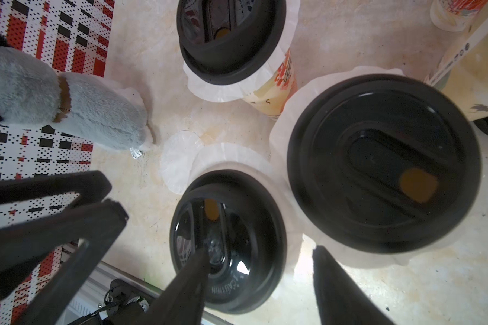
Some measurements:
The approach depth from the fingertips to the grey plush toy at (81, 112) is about 0.252 meters.
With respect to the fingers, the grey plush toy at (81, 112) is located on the left.
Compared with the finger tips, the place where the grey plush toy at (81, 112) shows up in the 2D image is higher.
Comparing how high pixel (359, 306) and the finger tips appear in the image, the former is lower.
